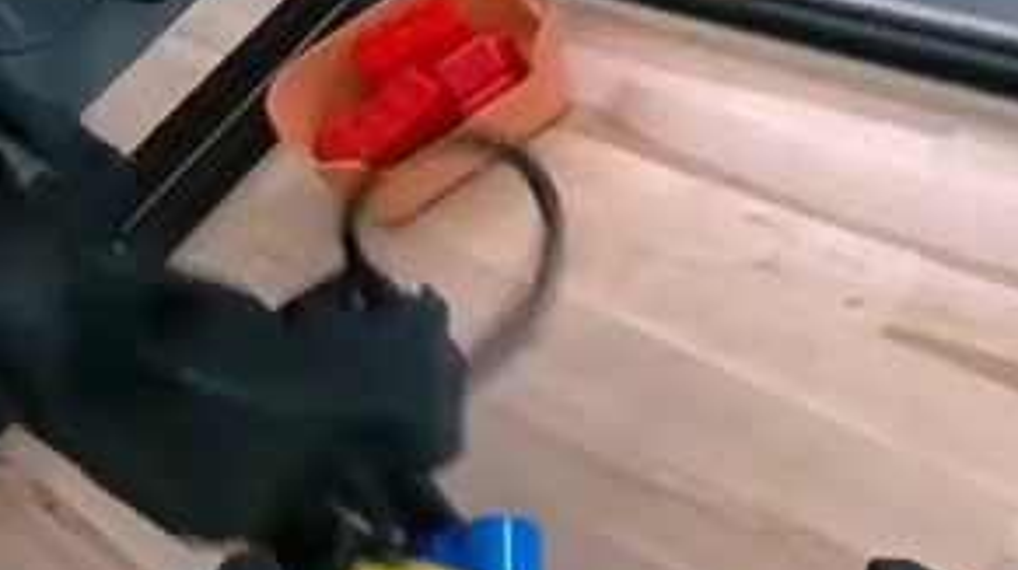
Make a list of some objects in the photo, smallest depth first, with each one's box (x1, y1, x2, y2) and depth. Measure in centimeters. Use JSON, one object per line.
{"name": "red toy block", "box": [318, 66, 462, 168], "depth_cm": 58.9}
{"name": "red toy block", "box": [437, 35, 525, 108], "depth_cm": 59.1}
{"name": "red toy block", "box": [315, 112, 364, 161], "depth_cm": 60.0}

